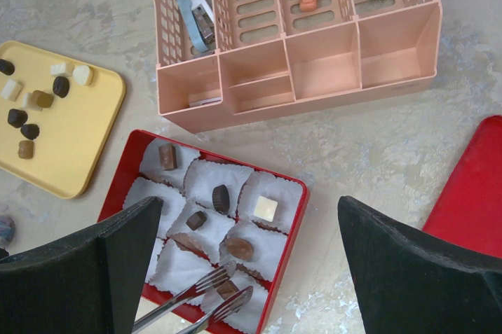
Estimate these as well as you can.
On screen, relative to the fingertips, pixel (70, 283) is lower.
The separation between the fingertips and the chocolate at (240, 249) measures 26 centimeters.
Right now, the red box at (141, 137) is 32 centimeters from the gripper tips.
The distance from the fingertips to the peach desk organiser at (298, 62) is 31 centimeters.
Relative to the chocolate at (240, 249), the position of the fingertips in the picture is higher.
